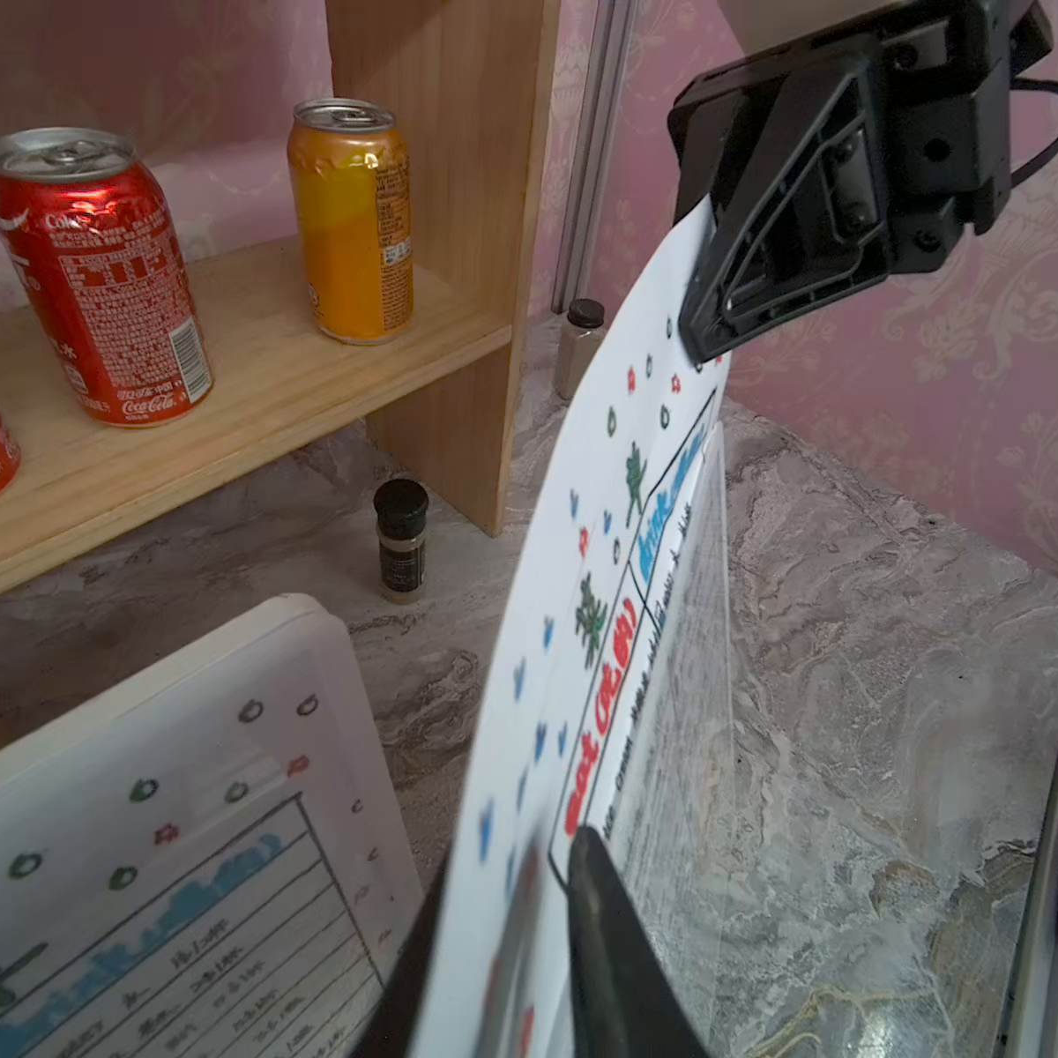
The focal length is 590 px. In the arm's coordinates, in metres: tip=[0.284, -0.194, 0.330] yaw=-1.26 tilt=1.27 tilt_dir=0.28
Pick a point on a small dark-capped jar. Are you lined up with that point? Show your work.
Small dark-capped jar: pixel (403, 540)
Spot straight below the gripper: (528, 855)
Gap right in the picture ≈ -0.071 m
Gap up in the picture ≈ 0.288 m
Picture right, in the arm's axes = (cos(yaw), sin(yaw)) = (cos(-1.26), sin(-1.26)) = (0.306, -0.952)
Picture up, in the arm's axes = (-sin(yaw), cos(yaw)) = (0.952, 0.306)
Move = gap right · picture right + gap up · picture up = -0.071 · (0.306, -0.952) + 0.288 · (0.952, 0.306) = (0.252, 0.156) m
New position = tip + move = (0.284, -0.194) + (0.252, 0.156) = (0.536, -0.038) m
Length of the move = √(0.252² + 0.156²) = 0.296 m
Lined up (within 0.02 m)? 0.296 ≥ 0.02, so no
